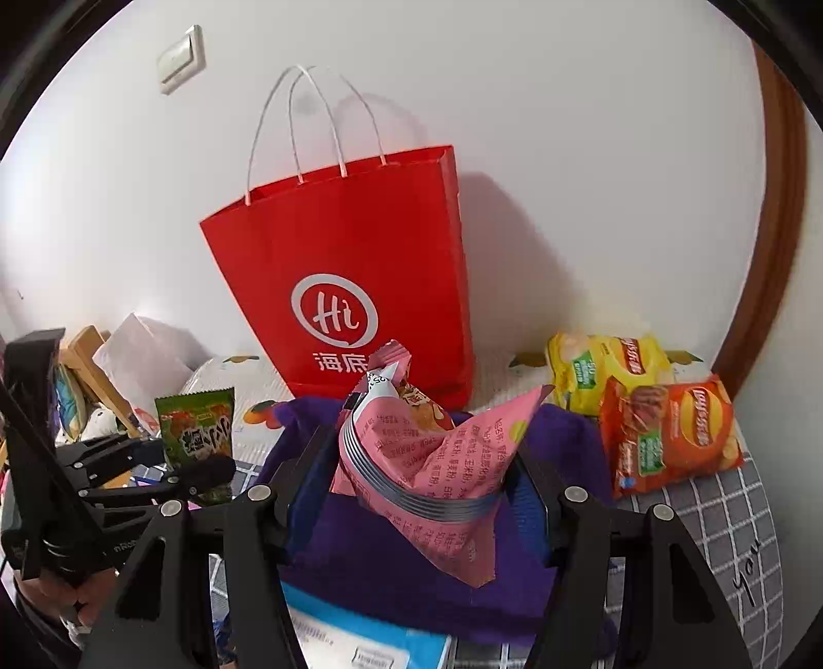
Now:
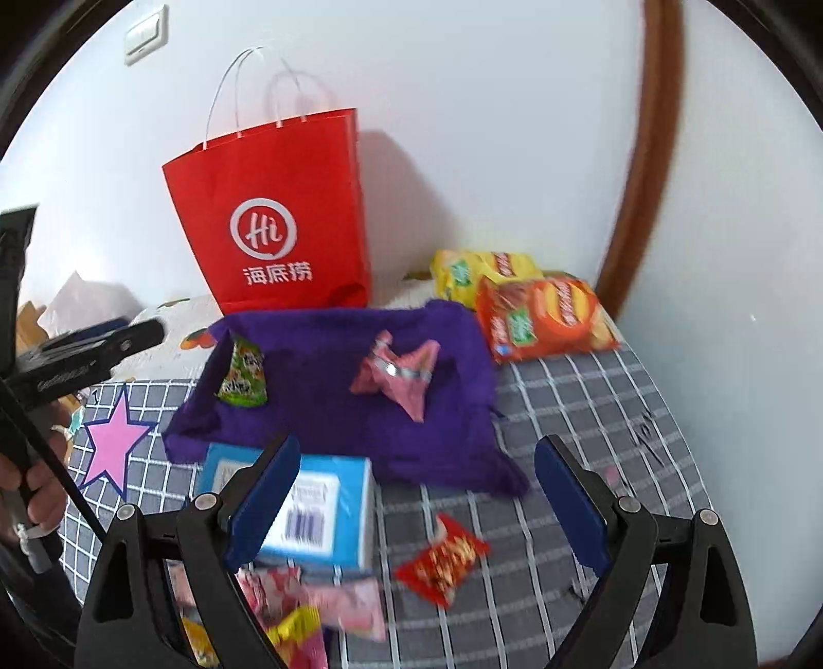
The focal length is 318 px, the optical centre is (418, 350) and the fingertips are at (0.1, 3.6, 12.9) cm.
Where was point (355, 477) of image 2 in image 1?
[430, 656]
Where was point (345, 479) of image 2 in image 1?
[417, 656]
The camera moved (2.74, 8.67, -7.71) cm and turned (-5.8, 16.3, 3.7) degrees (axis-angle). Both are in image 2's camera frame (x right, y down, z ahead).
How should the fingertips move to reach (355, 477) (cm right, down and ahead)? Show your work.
Same point in image 1: (430, 656)
Lens distortion: too large to triangulate
Depth by eye ≈ 22.8 cm
Right of the camera ≈ -4.8 cm
Down from the camera ≈ 9.8 cm
From the fingertips = (right, down, depth) − fingertips = (-4.8, 9.8, 22.8) − (0.1, 3.6, 12.9) = (-4.9, 6.2, 9.9) cm
Between the fingers? no
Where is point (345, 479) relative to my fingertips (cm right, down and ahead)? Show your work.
Same point in image 1: (417, 656)
Lens distortion: too large to triangulate
Depth by eye ≈ 22.6 cm
Right of the camera ≈ -5.6 cm
Down from the camera ≈ 9.9 cm
From the fingertips = (right, down, depth) − fingertips = (-5.6, 9.9, 22.6) − (0.1, 3.6, 12.9) = (-5.7, 6.3, 9.7) cm
Between the fingers? no
